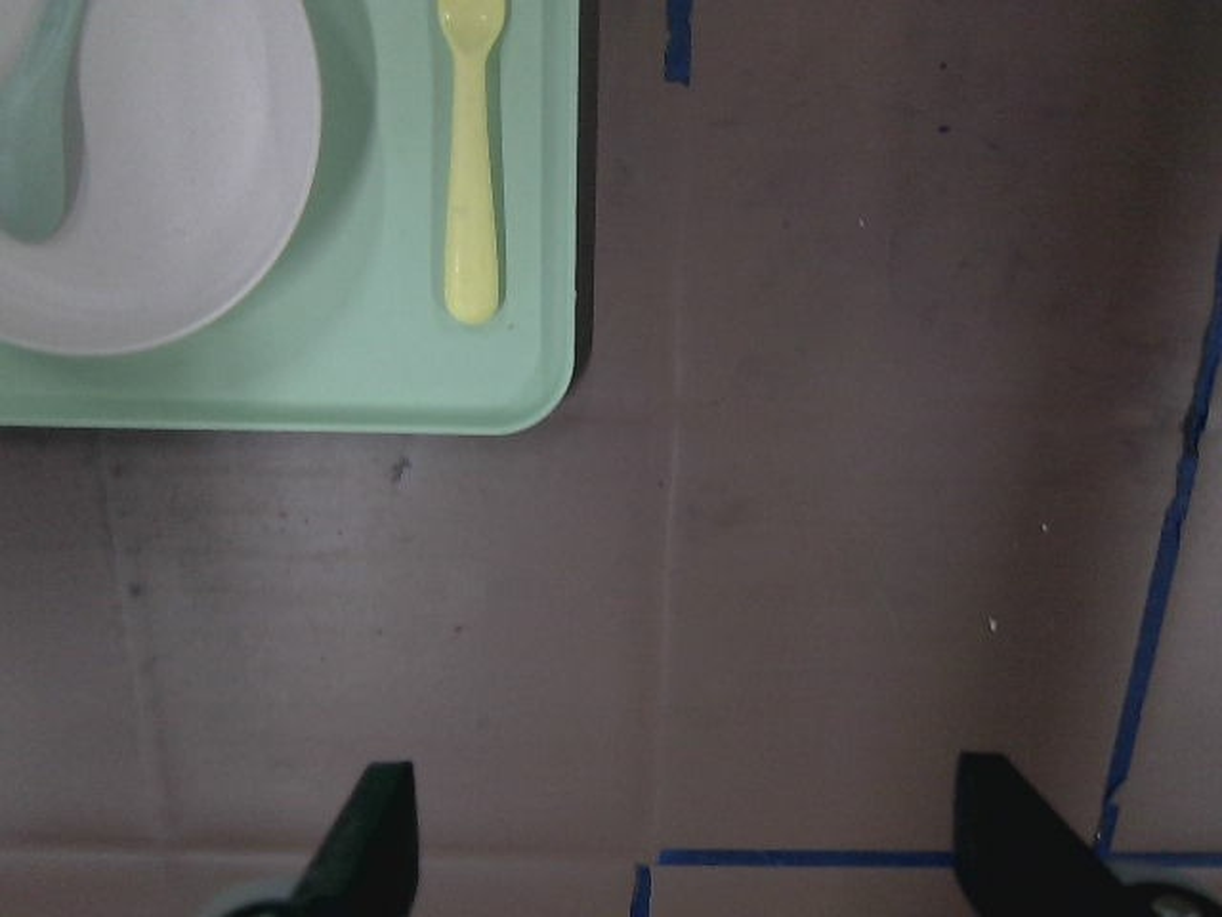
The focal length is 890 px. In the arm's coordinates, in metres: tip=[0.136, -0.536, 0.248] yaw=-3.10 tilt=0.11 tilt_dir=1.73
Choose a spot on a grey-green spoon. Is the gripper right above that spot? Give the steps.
Grey-green spoon: at (35, 182)
Where the gripper would land: (637, 475)
Offset right in the image ≈ -0.239 m
Offset up in the image ≈ 0.130 m
Image right, in the arm's axes = (cos(yaw), sin(yaw)) = (cos(-3.10), sin(-3.10)) = (-0.999, -0.042)
Image up, in the arm's axes = (-sin(yaw), cos(yaw)) = (0.042, -0.999)
Move = offset right · image right + offset up · image up = -0.239 · (-0.999, -0.042) + 0.130 · (0.042, -0.999) = (0.244, -0.120) m
Target = tip + move = (0.136, -0.536) + (0.244, -0.120) = (0.380, -0.656) m
Distance to move = √(0.244² + (-0.120)²) = 0.272 m
Lined up (within 0.02 m)? 0.272 ≥ 0.02, so no
